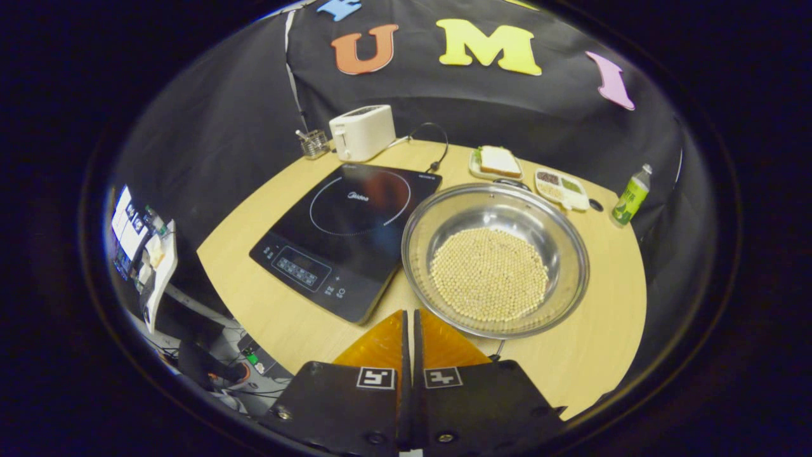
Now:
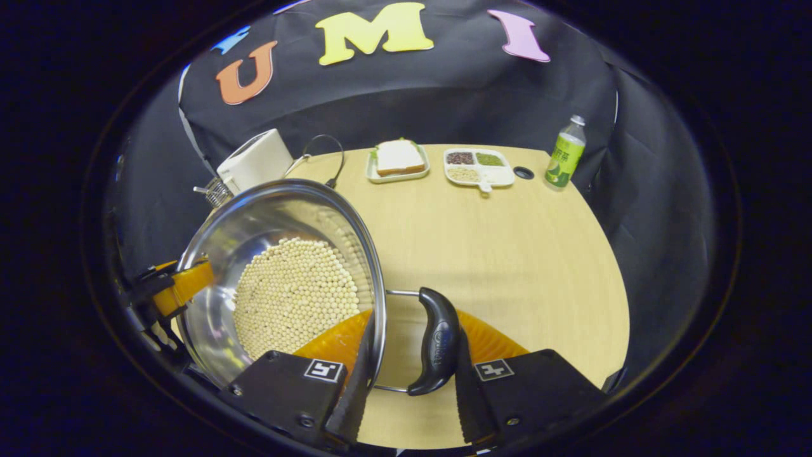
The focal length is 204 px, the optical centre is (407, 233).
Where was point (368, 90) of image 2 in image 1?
[481, 97]
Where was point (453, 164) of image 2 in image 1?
[543, 181]
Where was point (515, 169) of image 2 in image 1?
[590, 199]
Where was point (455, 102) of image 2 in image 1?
[551, 129]
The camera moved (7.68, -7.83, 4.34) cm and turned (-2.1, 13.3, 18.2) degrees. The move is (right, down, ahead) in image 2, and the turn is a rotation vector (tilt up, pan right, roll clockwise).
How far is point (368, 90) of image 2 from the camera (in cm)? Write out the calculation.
In image 1: (481, 97)
Lens distortion: too large to triangulate
Estimated depth ≈ 48.3 cm
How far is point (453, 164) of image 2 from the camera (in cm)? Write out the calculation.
In image 1: (543, 181)
Lens distortion: too large to triangulate
Estimated depth ≈ 46.1 cm
